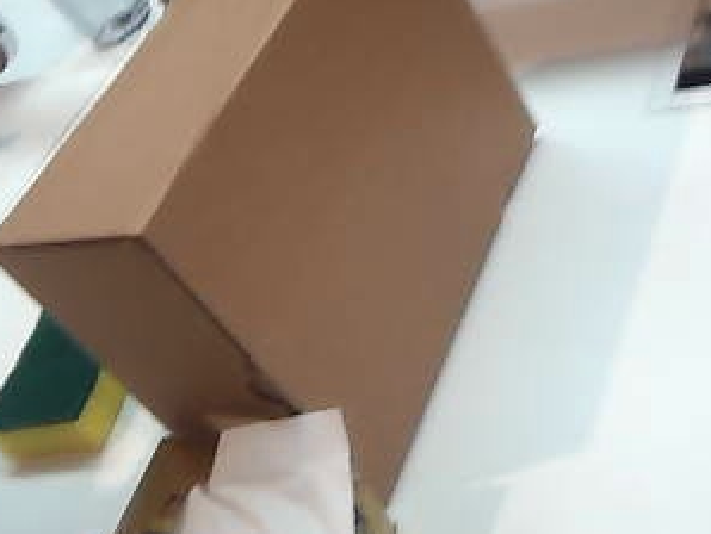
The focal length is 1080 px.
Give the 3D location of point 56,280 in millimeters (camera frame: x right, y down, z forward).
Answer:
(-112, 5, 405)

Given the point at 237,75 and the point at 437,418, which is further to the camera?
the point at 437,418

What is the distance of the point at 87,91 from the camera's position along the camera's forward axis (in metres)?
0.916

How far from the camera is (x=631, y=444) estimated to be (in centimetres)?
42.5

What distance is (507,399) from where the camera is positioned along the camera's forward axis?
1.538 ft

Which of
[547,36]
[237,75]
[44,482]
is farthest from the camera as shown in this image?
[547,36]

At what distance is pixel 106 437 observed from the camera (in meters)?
0.577

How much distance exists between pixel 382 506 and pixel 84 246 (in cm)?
16.6

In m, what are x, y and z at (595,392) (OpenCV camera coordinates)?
(0.098, 0.051, 0.450)

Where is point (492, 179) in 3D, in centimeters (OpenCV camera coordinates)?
(6.8, -4.3, 54.0)

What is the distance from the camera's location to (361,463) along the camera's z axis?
443 millimetres

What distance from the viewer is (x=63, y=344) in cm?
61.2

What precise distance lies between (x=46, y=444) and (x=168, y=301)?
24.0cm

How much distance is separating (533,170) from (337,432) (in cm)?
22.1

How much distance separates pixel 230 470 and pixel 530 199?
8.73 inches

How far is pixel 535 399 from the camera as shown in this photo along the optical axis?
0.462 m

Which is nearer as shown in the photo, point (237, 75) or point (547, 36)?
point (237, 75)

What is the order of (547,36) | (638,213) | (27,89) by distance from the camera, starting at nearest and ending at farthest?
1. (638,213)
2. (547,36)
3. (27,89)

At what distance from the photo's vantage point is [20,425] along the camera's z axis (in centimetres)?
57.7

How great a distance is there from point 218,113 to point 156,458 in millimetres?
157

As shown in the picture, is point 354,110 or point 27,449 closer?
point 354,110

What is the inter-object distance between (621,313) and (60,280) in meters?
0.235

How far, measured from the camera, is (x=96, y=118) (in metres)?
0.440
